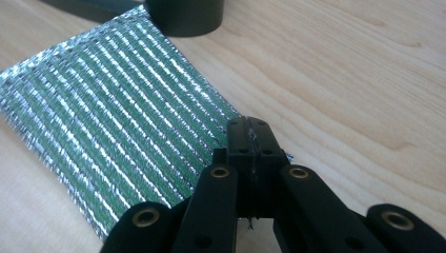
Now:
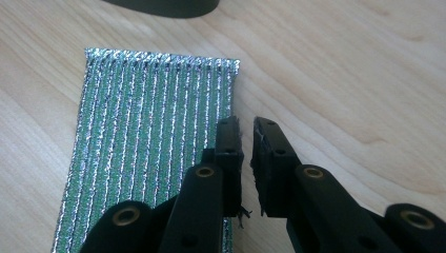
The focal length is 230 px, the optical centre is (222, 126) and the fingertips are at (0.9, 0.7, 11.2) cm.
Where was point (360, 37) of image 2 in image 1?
[363, 46]
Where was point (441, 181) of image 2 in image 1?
out of view
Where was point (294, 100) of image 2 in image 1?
[312, 110]
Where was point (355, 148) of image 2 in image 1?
[384, 155]
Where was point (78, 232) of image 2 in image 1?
out of view
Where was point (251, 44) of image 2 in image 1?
[260, 58]
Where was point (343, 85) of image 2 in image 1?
[358, 92]
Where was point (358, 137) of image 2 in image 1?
[385, 144]
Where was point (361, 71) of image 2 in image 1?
[372, 77]
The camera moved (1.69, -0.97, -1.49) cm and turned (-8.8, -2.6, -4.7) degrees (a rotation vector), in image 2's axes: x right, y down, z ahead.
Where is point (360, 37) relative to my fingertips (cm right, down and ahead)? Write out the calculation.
Same point in image 1: (363, 46)
Lens distortion: small
Without the rotation = (363, 46) rotated by (8.8, 2.6, 4.7) degrees = (396, 14)
Shift in x = 396 − 360 = 36 px
Pixels from centre = 396 − 222 = 174 px
Depth = (focal length × move right − pixels from centre × move ahead) / shift = (230 × 1.69 − 174 × (-1.49)) / 36 = (388.7 − (-259.26)) / 36 = 647.96 / 36 = 18.0 cm
Right of the camera = (x − centre x) × depth / focal length = (360 − 222) × 18.0 / 230 = 10.8 cm
Down from the camera = (y − centre y) × depth / focal length = (37 − 126) × 18.0 / 230 = -7.0 cm
From the fingertips = (right, down, depth) − fingertips = (10.8, -7.0, 18.0) − (0.9, 0.7, 11.2) = (9.9, -7.7, 6.8) cm
Between the fingers? no
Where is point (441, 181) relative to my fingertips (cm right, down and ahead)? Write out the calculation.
Same point in image 1: out of view, so can't triangulate
Depth ≈ 15.4 cm
Right of the camera ≈ 14.8 cm
Down from the camera ≈ 3.8 cm
From the fingertips = (right, down, depth) − fingertips = (14.8, 3.8, 15.4) − (0.9, 0.7, 11.2) = (13.9, 3.1, 4.2) cm
Between the fingers? no
